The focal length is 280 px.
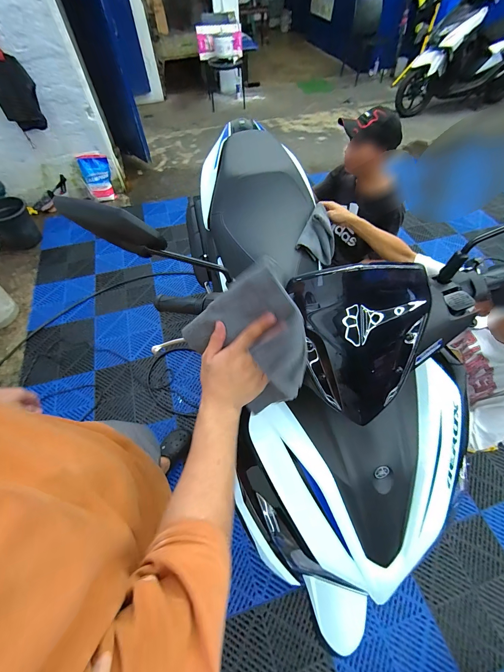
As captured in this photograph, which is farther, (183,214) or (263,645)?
(183,214)

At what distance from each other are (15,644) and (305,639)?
129.3 centimetres

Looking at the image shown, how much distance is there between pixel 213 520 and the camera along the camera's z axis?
322 millimetres

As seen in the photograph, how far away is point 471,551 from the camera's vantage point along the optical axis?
1.076m

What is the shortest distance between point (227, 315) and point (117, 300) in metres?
1.614

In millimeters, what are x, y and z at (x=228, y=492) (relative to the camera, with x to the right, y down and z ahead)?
(-31, 199, 355)

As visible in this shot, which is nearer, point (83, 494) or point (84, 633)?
point (84, 633)

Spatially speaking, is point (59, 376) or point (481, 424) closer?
point (481, 424)

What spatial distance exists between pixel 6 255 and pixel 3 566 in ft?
7.870

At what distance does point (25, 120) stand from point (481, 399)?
2609 mm

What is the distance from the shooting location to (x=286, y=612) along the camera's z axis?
103.3 centimetres

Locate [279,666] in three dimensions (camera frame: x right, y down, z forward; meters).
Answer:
(0.093, 1.150, 0.966)

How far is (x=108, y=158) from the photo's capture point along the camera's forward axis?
6.540ft

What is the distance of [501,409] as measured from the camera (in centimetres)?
76.8

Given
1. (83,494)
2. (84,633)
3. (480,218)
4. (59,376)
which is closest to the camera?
(84,633)

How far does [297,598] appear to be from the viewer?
3.444 feet

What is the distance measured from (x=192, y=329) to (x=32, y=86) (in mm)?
1955

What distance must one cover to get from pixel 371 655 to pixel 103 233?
150.9 cm

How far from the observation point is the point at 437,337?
418 mm

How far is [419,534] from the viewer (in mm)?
472

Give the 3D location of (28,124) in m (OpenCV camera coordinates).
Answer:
(-1.318, -1.250, 1.628)

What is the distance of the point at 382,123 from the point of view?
103.8 cm

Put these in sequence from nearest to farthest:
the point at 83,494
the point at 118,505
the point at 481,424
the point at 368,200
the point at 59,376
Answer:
the point at 83,494 < the point at 118,505 < the point at 481,424 < the point at 368,200 < the point at 59,376
